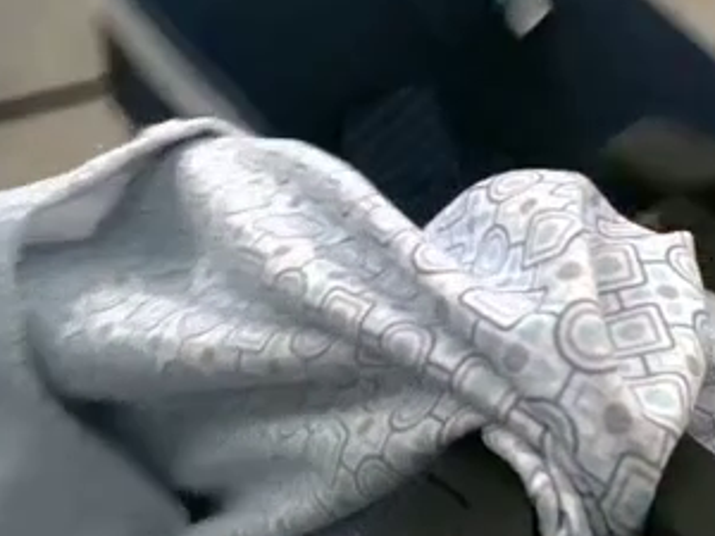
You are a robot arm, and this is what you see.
In the comparison between the shirt at (592,472) and the spot at (25,248), the closer to the camera is the shirt at (592,472).
Along the camera's viewing axis, the spot at (625,60) is 60.4 centimetres out.
The vector from the shirt at (592,472) to the spot at (220,246) has a length of 5.5 centimetres.
From where the picture was taken, the spot at (1,356) is about 11.9 centimetres away.
Out of the spot at (537,115) and the spot at (20,387), closest to the camera is the spot at (20,387).
The z-distance from the camera to the spot at (220,246) is 10.2 centimetres.
The straight-line distance between the spot at (25,248) and the spot at (537,115) is 60.7 centimetres.
